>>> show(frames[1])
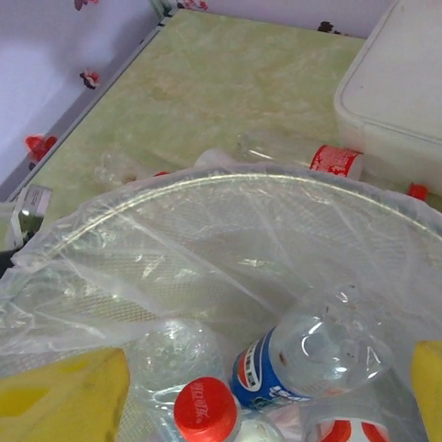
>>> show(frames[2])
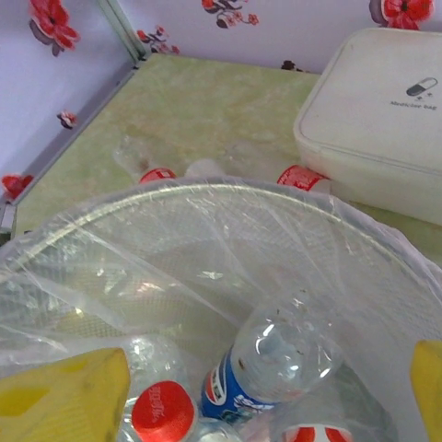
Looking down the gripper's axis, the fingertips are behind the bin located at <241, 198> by 10.9 cm.
